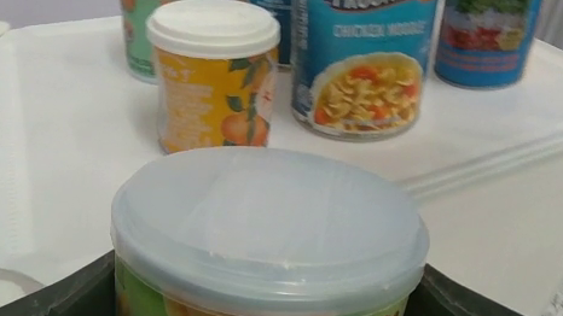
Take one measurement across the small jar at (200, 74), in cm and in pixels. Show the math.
Real size ≈ 6.2 cm
Opposite edges: (158, 78), (277, 68)
Size in pixels = √((277 − 158)² + (78 − 68)²) = 119 px
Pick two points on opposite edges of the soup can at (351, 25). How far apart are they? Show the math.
Real size ≈ 7.5 cm
Opposite edges: (294, 24), (432, 28)
Size in pixels = √((432 − 294)² + (28 − 24)²) = 138 px
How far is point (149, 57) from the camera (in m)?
0.323
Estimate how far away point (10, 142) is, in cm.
25.8
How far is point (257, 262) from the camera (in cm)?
8.7
